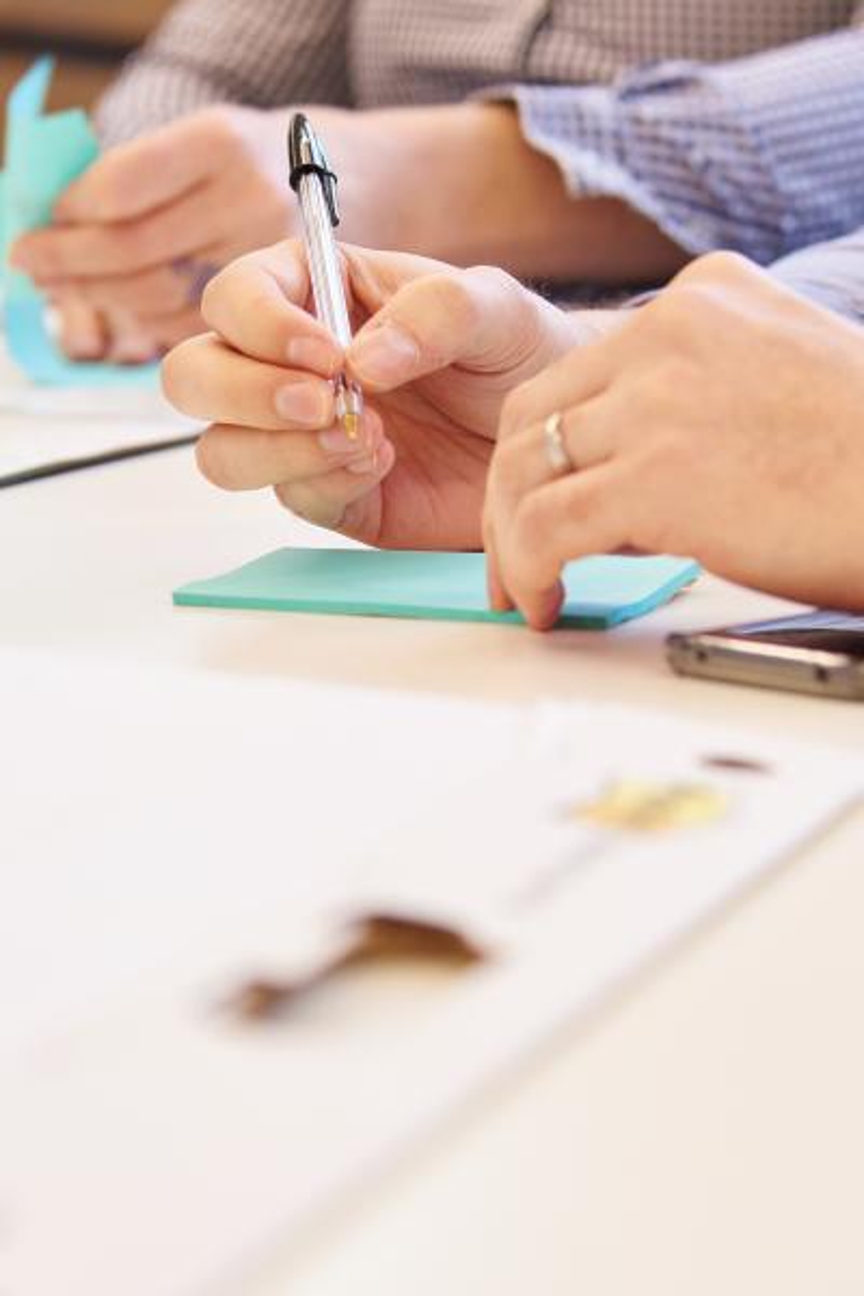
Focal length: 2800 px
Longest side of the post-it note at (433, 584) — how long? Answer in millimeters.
About 131 mm.

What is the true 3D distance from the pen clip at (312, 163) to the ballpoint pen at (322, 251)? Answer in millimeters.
About 30 mm.

